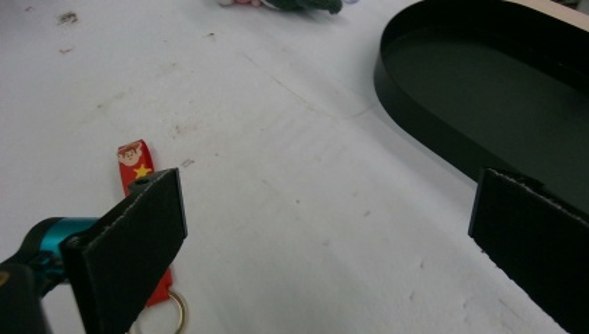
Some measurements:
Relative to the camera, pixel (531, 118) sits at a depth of 22.6 centimeters.
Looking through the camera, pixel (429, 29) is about 27.9 centimeters away.
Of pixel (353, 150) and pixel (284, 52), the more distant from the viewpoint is pixel (284, 52).
